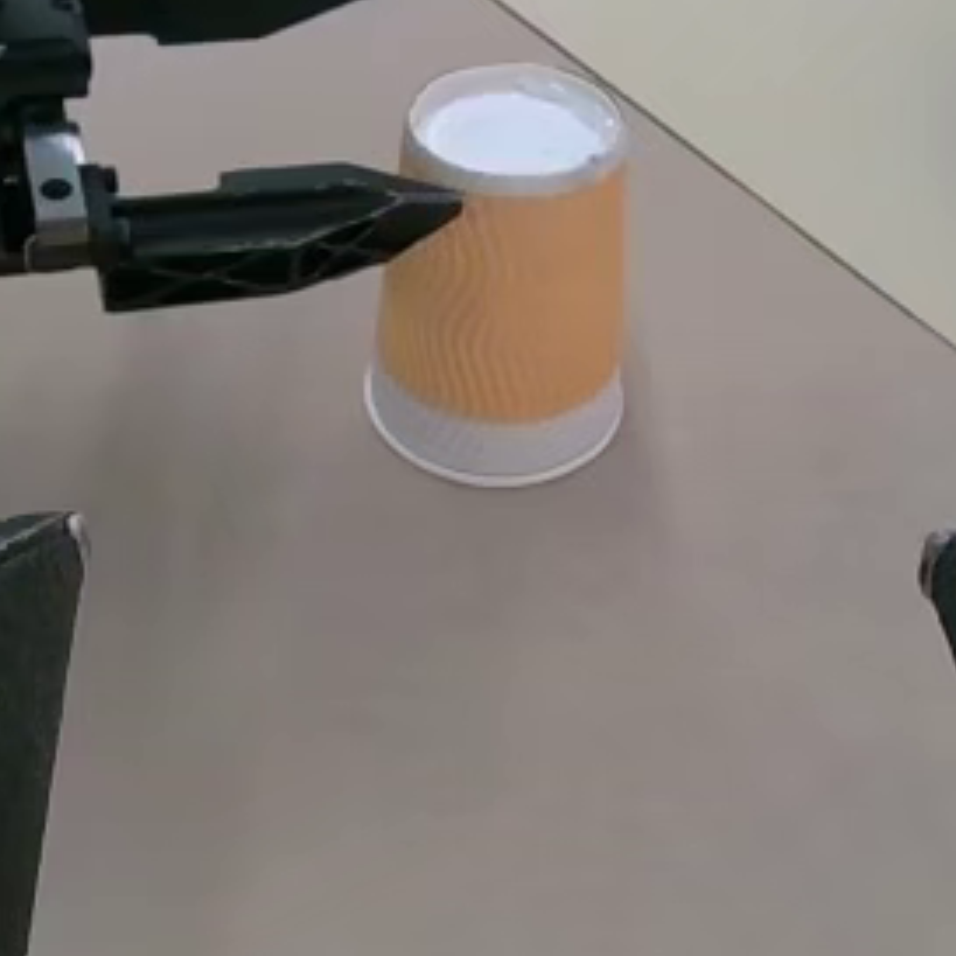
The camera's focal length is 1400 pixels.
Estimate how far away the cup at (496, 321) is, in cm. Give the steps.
Actual span ≈ 10.3 cm
Edge pixels: (490, 485), (506, 69)
Span in pixels = √((506 - 490)² + (485 - 69)²) = 416 px
Distance = focal length · actual span / span in pixels = 1400 · 10.3 / 416 = 34.7 cm
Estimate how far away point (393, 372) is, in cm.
35.4
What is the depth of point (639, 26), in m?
0.552
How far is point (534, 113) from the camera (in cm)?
32.7
